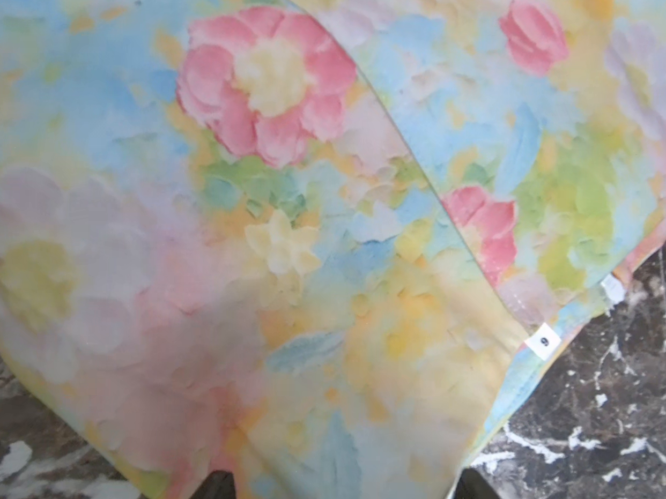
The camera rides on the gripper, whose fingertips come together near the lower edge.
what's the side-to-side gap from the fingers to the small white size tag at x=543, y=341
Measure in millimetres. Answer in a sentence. For the fingers to line up with the small white size tag at x=543, y=341, the hand should shift 76 millimetres right.
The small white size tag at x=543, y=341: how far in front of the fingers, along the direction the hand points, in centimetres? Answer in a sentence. Moving straight along its axis, the tool tip reaches the level of the small white size tag at x=543, y=341 after 5.0 centimetres.
